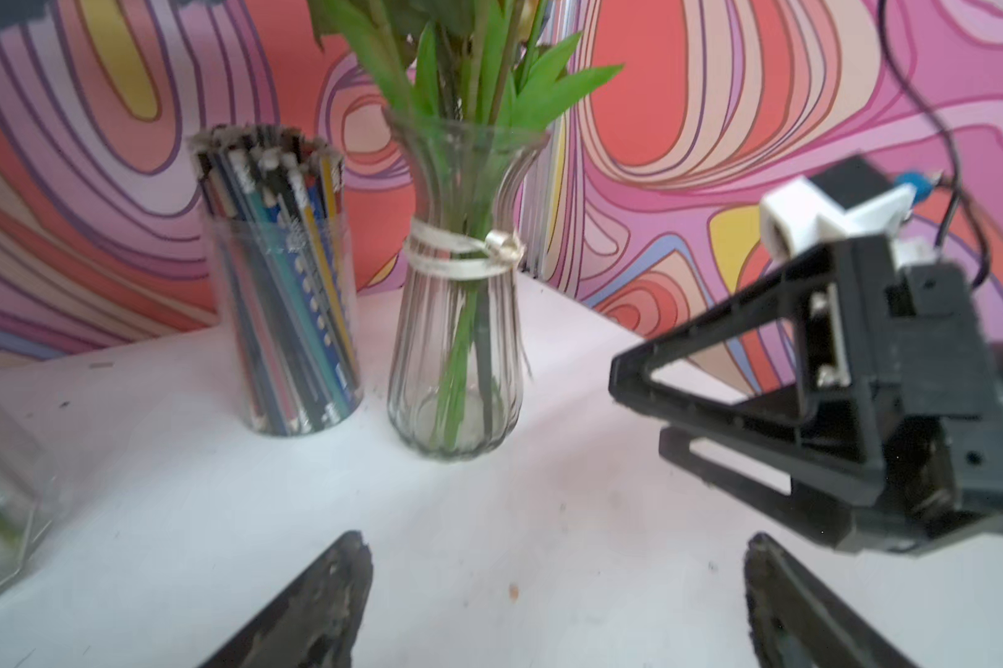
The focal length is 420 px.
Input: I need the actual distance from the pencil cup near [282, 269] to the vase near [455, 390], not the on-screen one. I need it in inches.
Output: 5.1 in
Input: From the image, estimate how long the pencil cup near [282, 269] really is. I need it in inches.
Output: 5.8 in
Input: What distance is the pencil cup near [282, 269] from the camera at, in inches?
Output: 10.1 in
